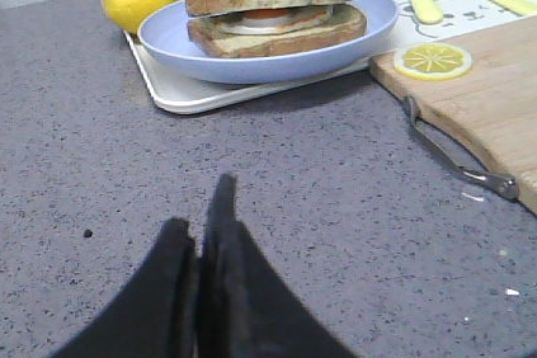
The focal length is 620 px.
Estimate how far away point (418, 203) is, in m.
0.374
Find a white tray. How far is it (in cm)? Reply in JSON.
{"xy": [182, 94], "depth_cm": 52.1}
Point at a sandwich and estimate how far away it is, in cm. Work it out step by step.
Position in the image: (287, 14)
Edge pixels: (186, 23), (358, 9)
Size in pixels = sqrt((358 - 186)**2 + (23 - 9)**2) = 173 px
Actual size ~ 15.4 cm
Depth = focal length * actual size / size in pixels = 620 * 15.4 / 173 = 55.2 cm
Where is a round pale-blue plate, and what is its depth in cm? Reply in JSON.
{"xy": [163, 33], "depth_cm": 58.4}
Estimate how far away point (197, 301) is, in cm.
11.0
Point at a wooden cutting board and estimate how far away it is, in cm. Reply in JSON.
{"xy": [532, 109], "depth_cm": 41.2}
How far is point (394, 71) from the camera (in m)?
0.478
